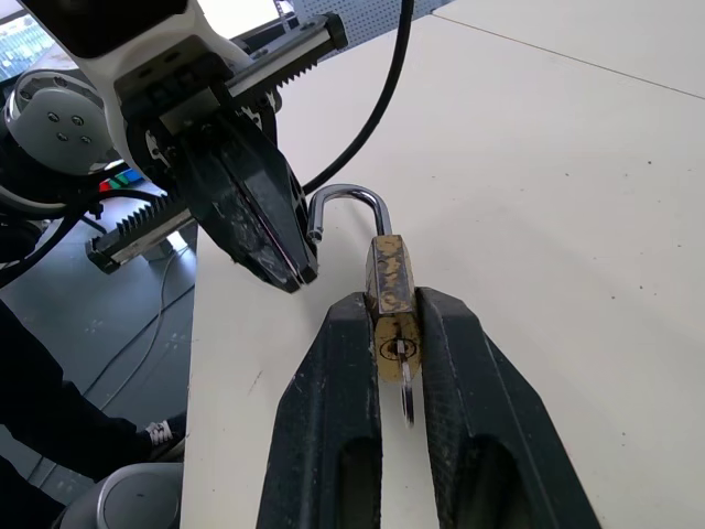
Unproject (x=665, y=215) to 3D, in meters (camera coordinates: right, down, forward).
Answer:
(0.170, -0.026, 0.230)

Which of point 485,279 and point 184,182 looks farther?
point 485,279

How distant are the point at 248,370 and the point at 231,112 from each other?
158 millimetres

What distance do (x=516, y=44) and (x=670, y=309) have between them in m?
0.345

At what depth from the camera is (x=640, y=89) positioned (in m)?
0.316

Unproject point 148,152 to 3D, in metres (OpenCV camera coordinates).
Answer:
(-0.070, -0.039, 0.151)

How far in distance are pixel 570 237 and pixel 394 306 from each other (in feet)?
0.632

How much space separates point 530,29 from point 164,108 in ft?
1.462

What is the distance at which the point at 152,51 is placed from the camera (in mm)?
132

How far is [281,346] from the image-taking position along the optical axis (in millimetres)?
258

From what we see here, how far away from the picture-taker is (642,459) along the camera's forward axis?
156 millimetres

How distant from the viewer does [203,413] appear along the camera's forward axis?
0.794ft

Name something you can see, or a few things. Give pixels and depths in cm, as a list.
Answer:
- key (405,387): 9.5 cm
- brass padlock (390,276): 9.7 cm

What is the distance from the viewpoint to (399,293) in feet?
0.302

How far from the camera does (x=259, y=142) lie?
0.133m

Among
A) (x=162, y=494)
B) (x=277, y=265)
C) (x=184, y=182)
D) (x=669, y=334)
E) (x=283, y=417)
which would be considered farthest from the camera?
(x=162, y=494)

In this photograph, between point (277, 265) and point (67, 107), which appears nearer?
point (277, 265)

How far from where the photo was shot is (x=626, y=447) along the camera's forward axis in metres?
0.160
